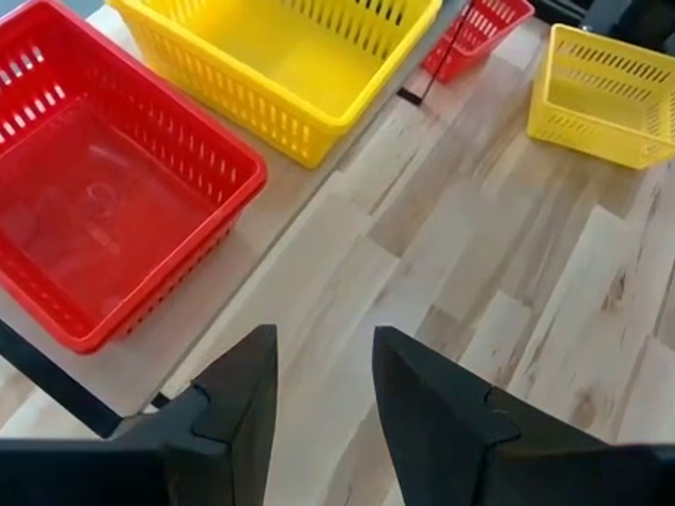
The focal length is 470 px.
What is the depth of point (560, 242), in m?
0.458
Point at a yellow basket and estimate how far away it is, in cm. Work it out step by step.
Pixel: (615, 104)
Edges: (604, 157), (638, 47)
Size in pixels = √((638 − 604)² + (157 − 47)²) = 115 px
Real size ≈ 11.9 cm
Distance = focal length × real size ÷ size in pixels = 470 × 11.9 ÷ 115 = 48.6 cm
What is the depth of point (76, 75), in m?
0.268
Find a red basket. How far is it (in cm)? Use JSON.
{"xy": [85, 181], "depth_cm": 26.9}
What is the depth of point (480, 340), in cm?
41.4
